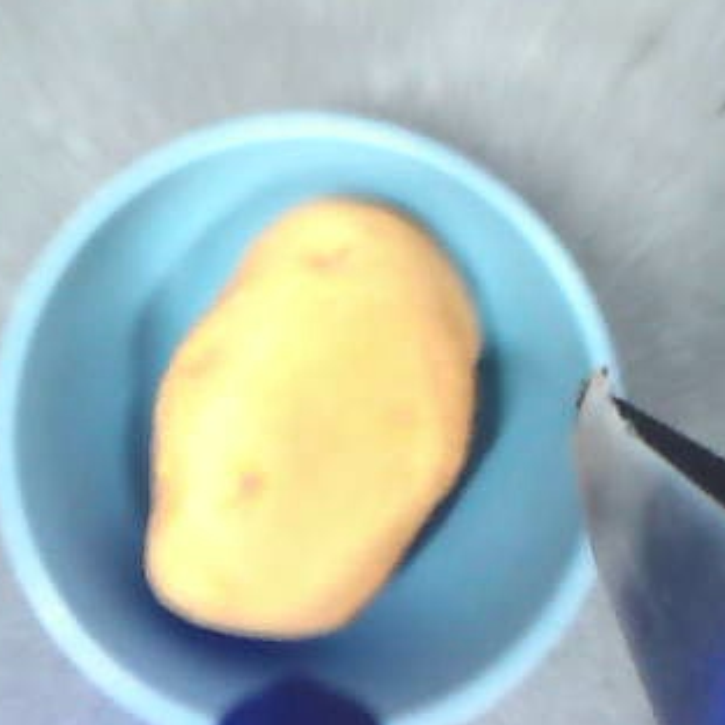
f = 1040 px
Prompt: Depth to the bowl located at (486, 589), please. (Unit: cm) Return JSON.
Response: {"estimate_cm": 21.6}

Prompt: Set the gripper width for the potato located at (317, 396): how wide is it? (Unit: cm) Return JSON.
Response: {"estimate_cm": 6.2}

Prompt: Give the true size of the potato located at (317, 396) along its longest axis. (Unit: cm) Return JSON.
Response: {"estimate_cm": 9.2}

